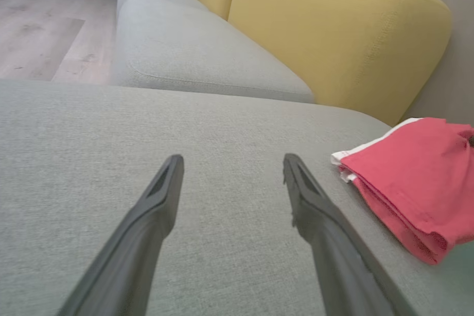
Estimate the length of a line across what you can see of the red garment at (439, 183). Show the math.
True span ~ 14.5 cm
Edges: (405, 121), (471, 240)
Span in the image = sqrt((471 - 405)**2 + (240 - 121)**2) = 136 px
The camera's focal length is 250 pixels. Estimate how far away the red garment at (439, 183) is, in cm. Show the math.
Distance = focal length * true span / span in the image = 250 * 14.5 / 136 = 26.7 cm
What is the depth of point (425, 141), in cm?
28.1
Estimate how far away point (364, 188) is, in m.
0.281
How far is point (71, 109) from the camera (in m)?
0.290
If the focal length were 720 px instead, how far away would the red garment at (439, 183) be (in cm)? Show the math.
Distance = focal length * true span / span in the image = 720 * 14.5 / 136 = 76.8 cm
